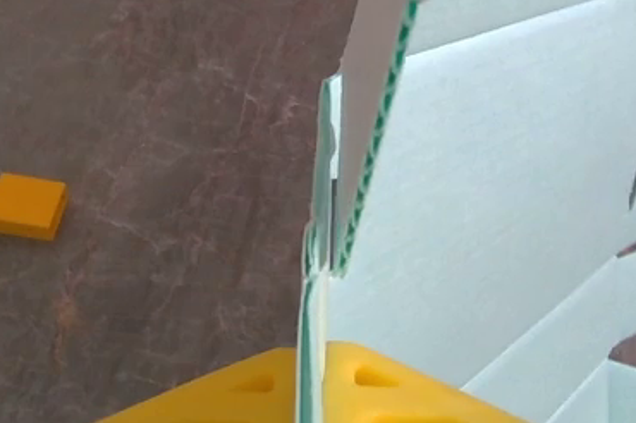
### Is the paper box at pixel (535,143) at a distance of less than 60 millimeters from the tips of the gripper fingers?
nope

